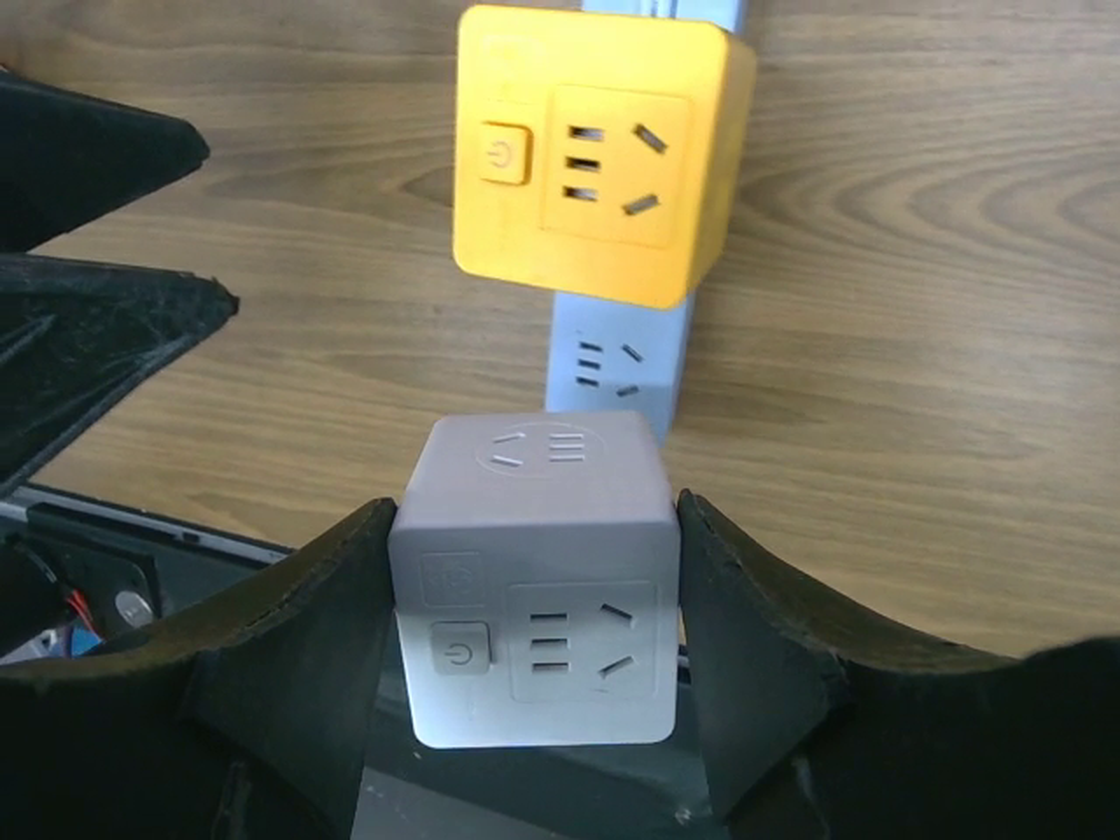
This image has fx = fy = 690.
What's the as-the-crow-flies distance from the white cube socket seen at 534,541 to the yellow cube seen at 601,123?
8.8 centimeters.
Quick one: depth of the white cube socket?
13.4 centimeters.
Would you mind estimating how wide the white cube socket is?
5.6 centimeters.
